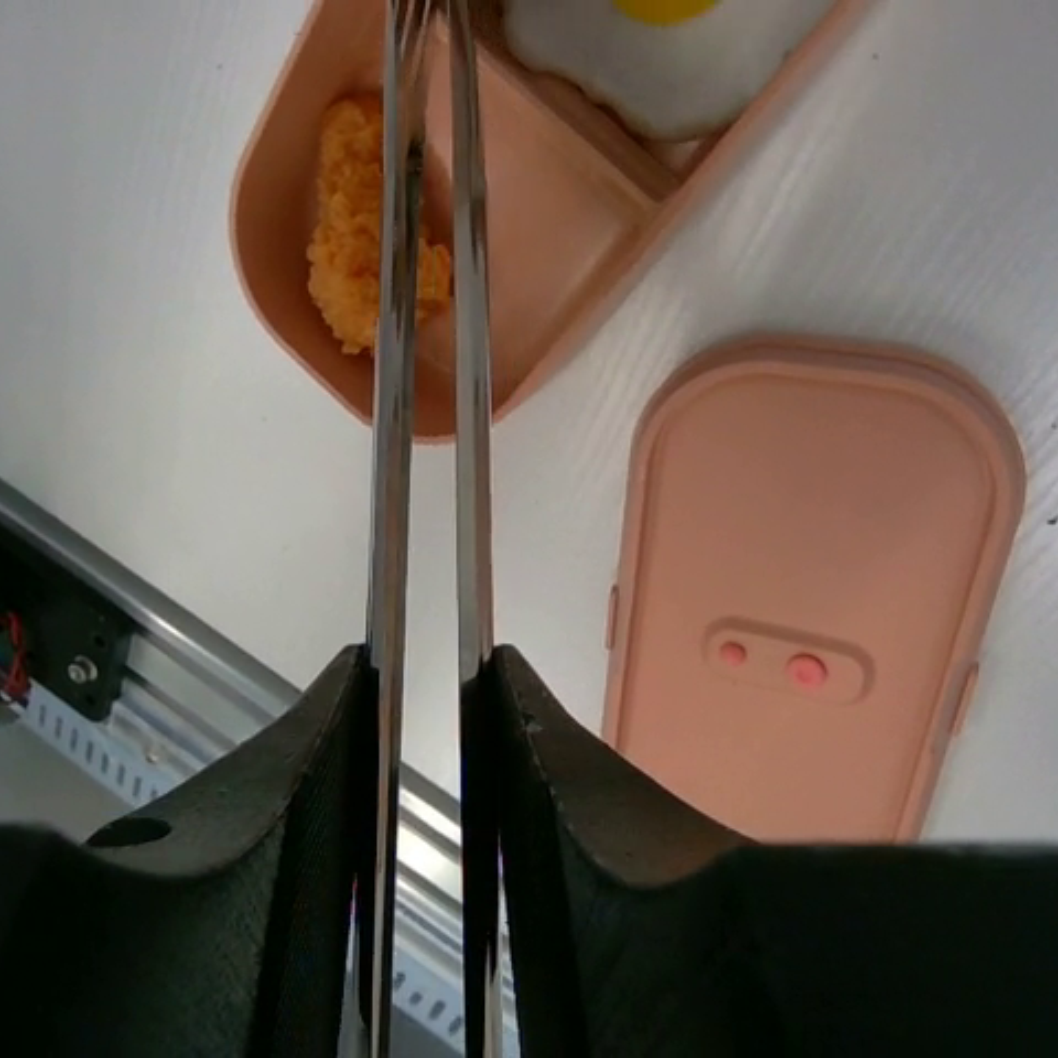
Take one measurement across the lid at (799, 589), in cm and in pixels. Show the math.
Real size ~ 10.0 cm
Edges: (620, 564), (986, 617)
Apparent size = sqrt((986 - 620)**2 + (617 - 564)**2) = 370 px
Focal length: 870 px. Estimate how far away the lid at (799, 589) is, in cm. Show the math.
Distance from the camera = focal length * real size / apparent size = 870 * 10.0 / 370 = 23.5 cm
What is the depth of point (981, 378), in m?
0.213
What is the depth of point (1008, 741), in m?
0.246
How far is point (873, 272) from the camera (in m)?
0.215
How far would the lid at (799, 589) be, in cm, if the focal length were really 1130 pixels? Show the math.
Distance from the camera = focal length * real size / apparent size = 1130 * 10.0 / 370 = 30.5 cm
